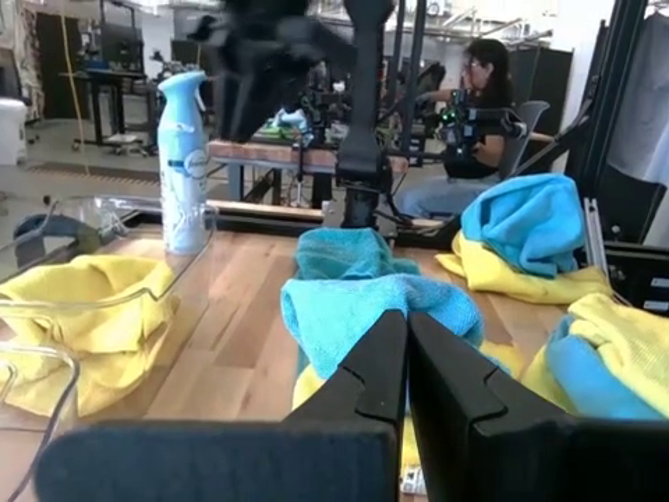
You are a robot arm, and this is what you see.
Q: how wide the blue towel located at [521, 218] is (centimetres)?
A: 16.3 cm
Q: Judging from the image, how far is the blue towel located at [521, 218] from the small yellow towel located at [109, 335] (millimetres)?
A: 500 mm
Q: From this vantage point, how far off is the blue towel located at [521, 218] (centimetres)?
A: 61.3 cm
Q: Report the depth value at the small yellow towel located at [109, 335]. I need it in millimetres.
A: 366 mm
